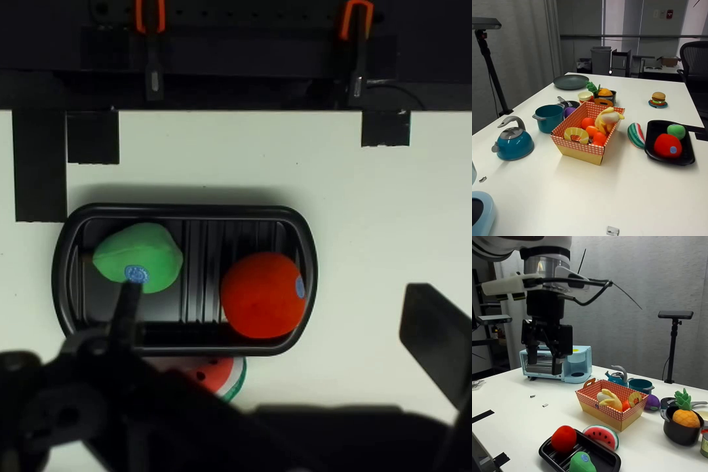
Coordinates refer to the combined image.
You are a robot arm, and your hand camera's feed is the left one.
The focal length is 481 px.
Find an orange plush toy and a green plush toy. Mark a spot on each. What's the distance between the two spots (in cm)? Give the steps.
Orange plush toy: at (262, 296), depth ≈ 42.2 cm
Green plush toy: at (142, 256), depth ≈ 42.5 cm
Difference across the image ≈ 11.2 cm
Depth difference = 42.5 − 42.2 = 0.3 cm
Distance = √(difference across the image² + depth difference²) = √(11.2² + 0.3²) = 11.2 cm
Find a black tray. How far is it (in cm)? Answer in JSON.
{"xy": [182, 211], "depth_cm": 45.4}
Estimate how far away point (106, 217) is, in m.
0.46
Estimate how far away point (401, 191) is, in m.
0.49
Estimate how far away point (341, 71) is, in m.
0.49
